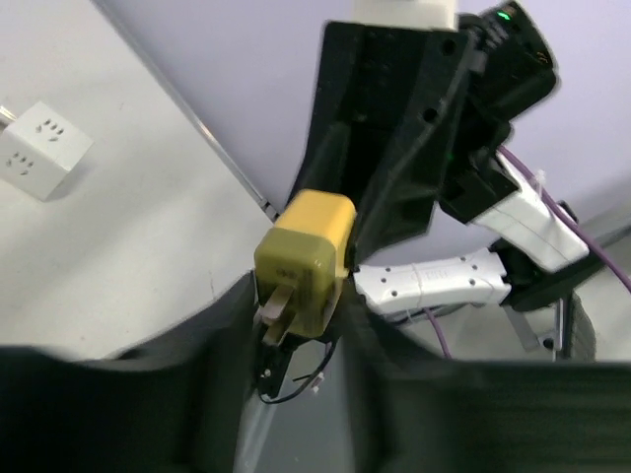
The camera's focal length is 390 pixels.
If the image centre were the origin and the x-axis pointed right, would the white socket adapter's x value be negative or positive?
negative

Pulled directly away from the camera, would the yellow plug lead the way ahead of the white socket adapter?
no

Would a coin placed midway between the yellow plug and the white socket adapter be on the right of the white socket adapter in the photo?
yes

In a depth map coloured red for near and blue for far, would the yellow plug be bluer than the white socket adapter?
no

